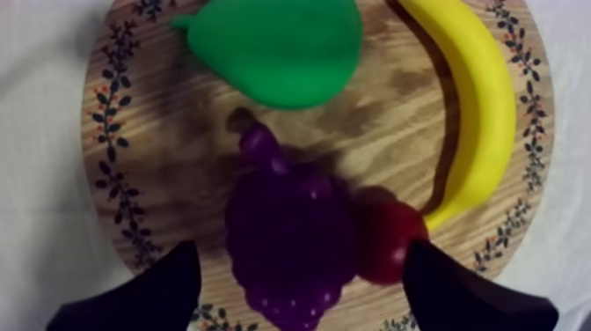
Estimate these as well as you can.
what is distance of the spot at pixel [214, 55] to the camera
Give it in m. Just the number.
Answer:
0.151
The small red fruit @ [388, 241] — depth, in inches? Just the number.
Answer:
6.9
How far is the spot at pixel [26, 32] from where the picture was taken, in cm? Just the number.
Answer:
16.7
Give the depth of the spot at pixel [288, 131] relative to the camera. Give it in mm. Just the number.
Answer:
200
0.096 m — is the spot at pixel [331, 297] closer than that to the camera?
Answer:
No.
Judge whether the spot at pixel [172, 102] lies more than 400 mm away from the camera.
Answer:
No.
